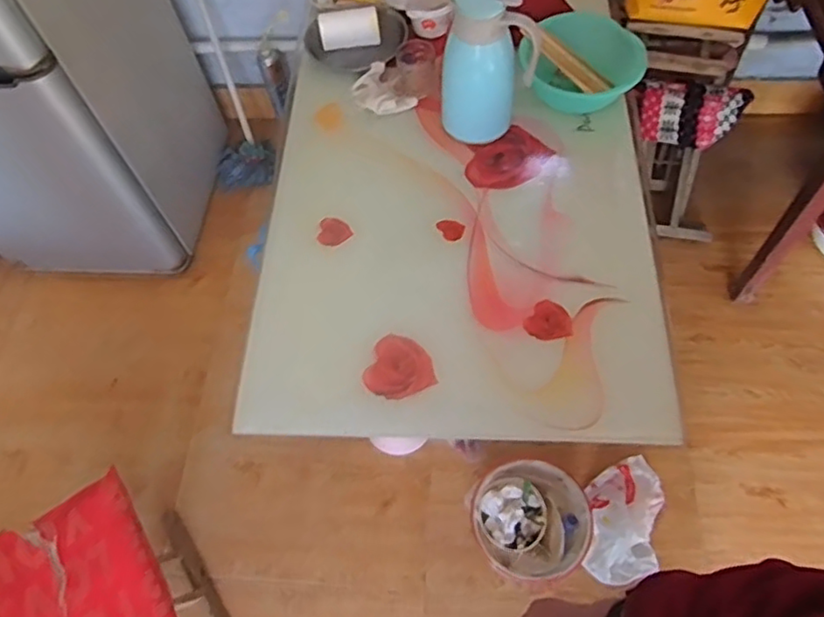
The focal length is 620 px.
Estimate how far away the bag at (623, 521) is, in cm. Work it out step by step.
Edge pixels: (628, 457), (623, 587)
Physical size ≈ 29.1 cm
Size in pixels = √((628 - 623)² + (587 - 457)²) = 130 px
Depth = focal length × physical size / size in pixels = 620 × 29.1 / 130 = 138.8 cm
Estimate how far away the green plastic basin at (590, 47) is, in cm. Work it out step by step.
Edge pixels: (519, 62), (648, 62)
Physical size ≈ 27.0 cm
Size in pixels = 648 - 519 = 129 px
Depth = focal length × physical size / size in pixels = 620 × 27.0 / 129 = 129.8 cm
